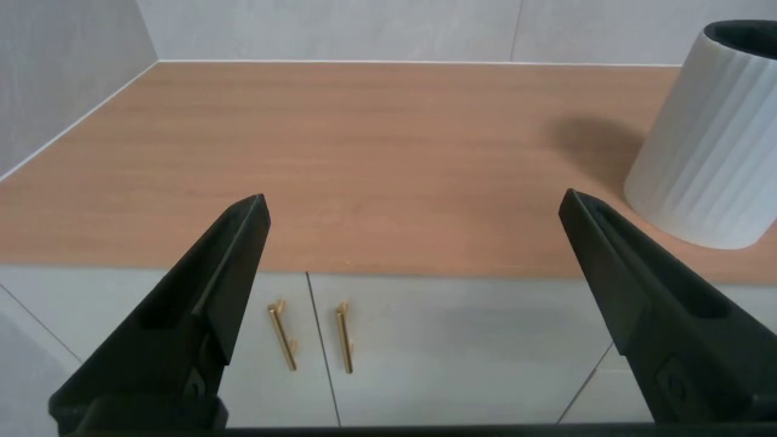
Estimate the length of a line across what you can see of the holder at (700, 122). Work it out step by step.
Actual span ≈ 22.9 cm
Edge pixels: (700, 33), (700, 245)
Span in pixels = 245 − 33 = 212 px
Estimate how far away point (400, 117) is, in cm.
69.0
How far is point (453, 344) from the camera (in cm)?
56.1
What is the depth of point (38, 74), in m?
0.594
